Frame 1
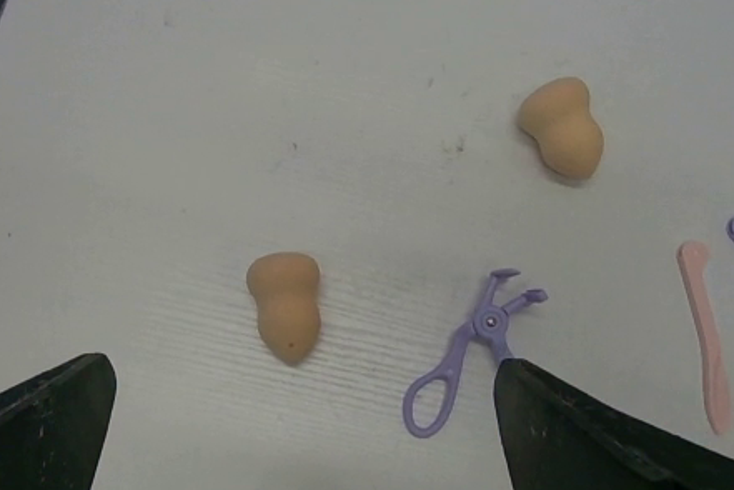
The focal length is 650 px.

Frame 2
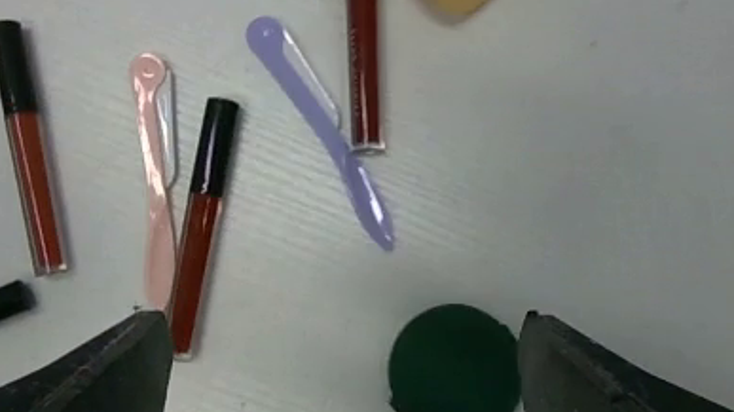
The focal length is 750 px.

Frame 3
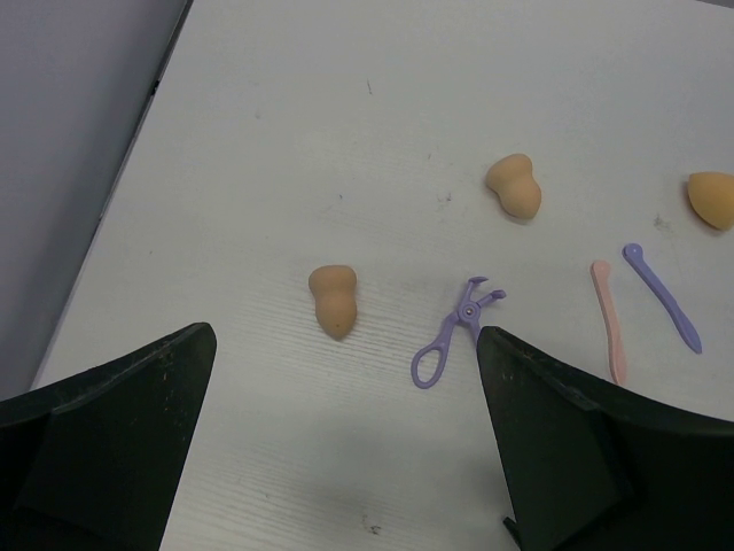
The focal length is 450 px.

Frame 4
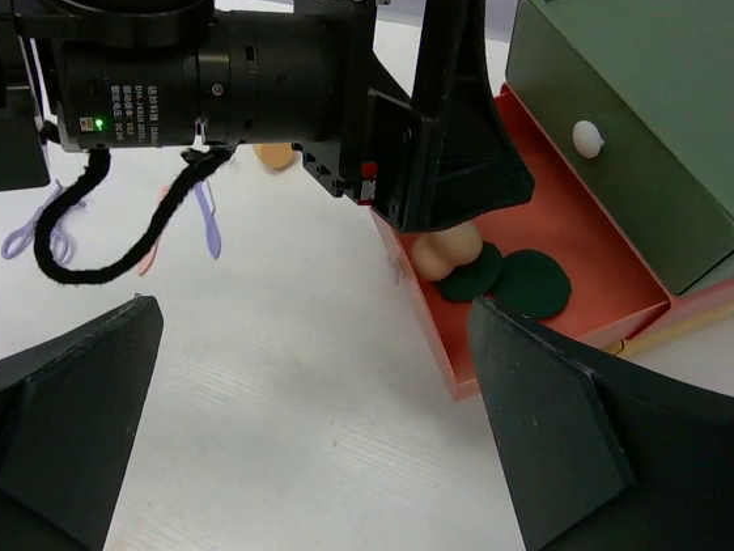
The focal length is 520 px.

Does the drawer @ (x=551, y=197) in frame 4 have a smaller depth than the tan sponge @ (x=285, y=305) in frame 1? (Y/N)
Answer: N
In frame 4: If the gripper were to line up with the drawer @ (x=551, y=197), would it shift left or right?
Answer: right
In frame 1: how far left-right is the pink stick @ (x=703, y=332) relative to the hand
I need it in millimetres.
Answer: right by 210 millimeters
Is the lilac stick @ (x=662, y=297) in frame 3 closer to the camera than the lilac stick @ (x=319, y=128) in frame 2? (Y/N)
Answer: N
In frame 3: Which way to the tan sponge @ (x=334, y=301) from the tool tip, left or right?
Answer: left
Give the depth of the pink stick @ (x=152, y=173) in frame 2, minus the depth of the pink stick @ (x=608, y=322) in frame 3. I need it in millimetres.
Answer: -69 millimeters
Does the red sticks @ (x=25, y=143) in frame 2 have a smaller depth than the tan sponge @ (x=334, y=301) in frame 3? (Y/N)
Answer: Y
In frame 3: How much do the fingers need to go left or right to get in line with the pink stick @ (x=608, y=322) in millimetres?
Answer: right by 210 millimeters
